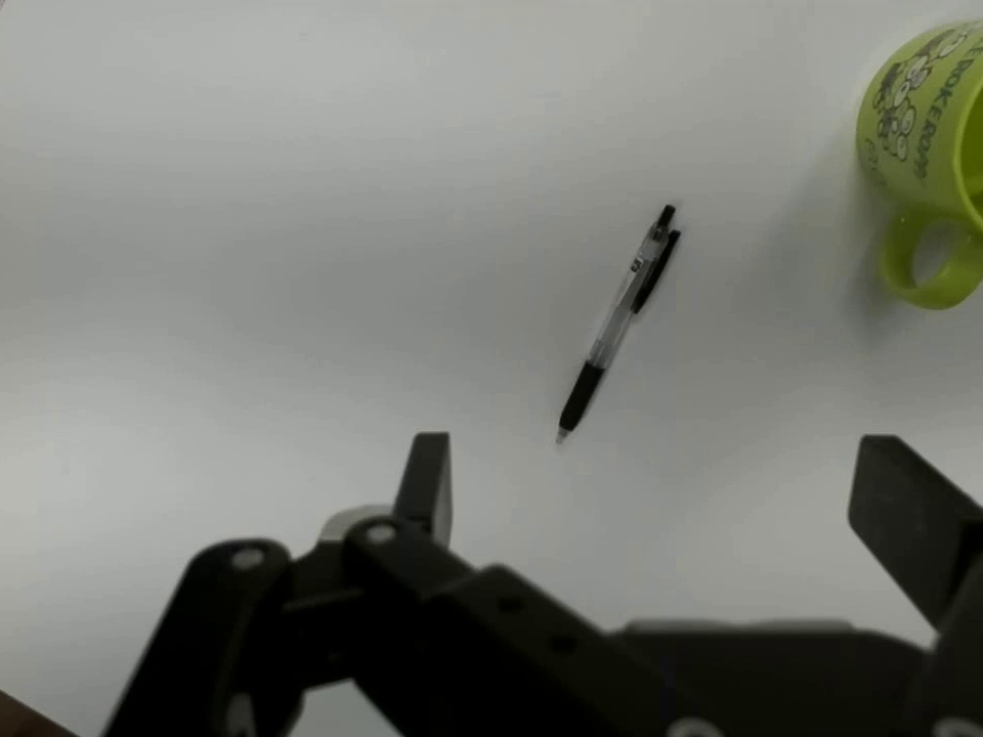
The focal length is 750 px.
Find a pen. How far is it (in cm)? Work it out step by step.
Location: (659, 242)
Endpoints: (557, 439), (673, 216)
Apparent size = sqrt((673 - 557)^2 + (439 - 216)^2) = 251 px
Physical size: about 13.5 cm
Depth = focal length * physical size / apparent size = 750 * 13.5 / 251 = 40.3 cm
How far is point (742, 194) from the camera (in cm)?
36.4
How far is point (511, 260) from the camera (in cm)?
38.0
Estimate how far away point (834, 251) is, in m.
0.373
